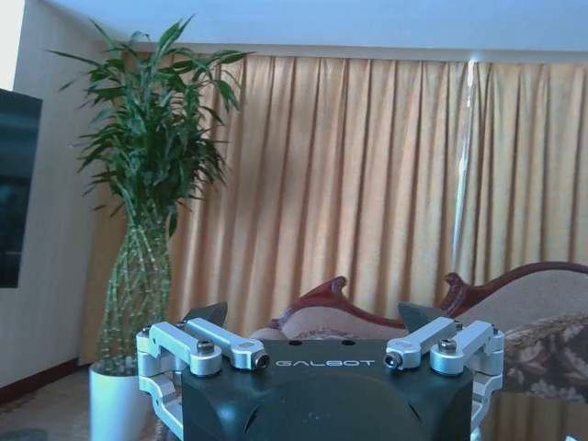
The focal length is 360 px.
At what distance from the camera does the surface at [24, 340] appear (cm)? ~211.9 centimetres.
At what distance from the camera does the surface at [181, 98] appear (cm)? ~205.5 centimetres.
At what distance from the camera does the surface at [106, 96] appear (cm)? ~181.9 centimetres.
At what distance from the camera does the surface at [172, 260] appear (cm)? ~252.2 centimetres.
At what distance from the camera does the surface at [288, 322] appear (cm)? ~183.0 centimetres.
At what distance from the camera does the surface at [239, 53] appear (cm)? ~196.8 centimetres.
